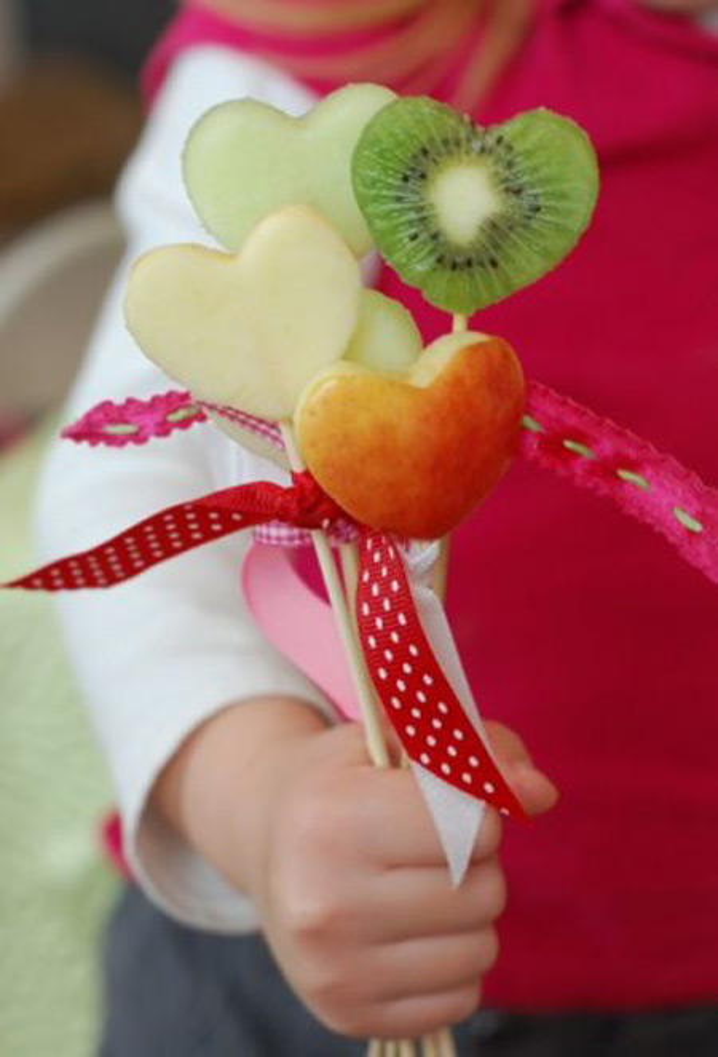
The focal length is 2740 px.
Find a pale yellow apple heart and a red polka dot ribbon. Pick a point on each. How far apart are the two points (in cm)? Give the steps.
Pale yellow apple heart: pixel (249, 312), depth ≈ 53.1 cm
Red polka dot ribbon: pixel (420, 680), depth ≈ 55.4 cm
Offset in the image plane ≈ 8.0 cm
Depth offset = 55.4 - 53.1 = 2.3 cm
Distance = √(offset in the image plane² + depth offset²) = √(8.0² + 2.3²) = 8.3 cm
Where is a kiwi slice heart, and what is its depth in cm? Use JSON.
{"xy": [474, 197], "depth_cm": 52.0}
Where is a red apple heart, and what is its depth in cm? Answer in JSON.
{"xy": [415, 435], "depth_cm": 52.1}
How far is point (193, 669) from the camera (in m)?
0.73
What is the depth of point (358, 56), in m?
0.80
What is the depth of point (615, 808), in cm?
72.4
